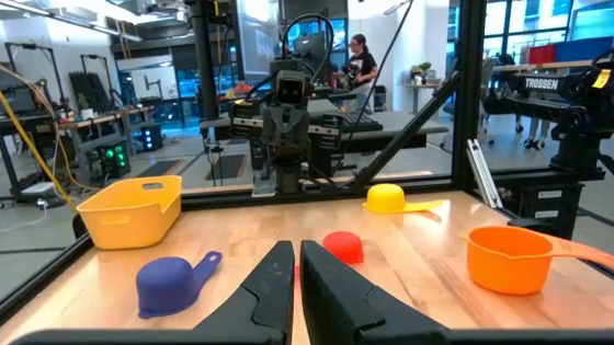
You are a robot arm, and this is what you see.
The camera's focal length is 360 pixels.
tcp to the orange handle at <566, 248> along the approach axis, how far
Approx. 0.242 m.

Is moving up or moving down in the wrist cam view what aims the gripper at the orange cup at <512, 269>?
Down.

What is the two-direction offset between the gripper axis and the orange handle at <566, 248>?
Right: 0.311 m, down: 0.121 m.

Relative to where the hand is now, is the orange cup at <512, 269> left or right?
Right.

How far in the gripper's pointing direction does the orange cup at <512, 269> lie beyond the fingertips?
Approx. 0.233 m.

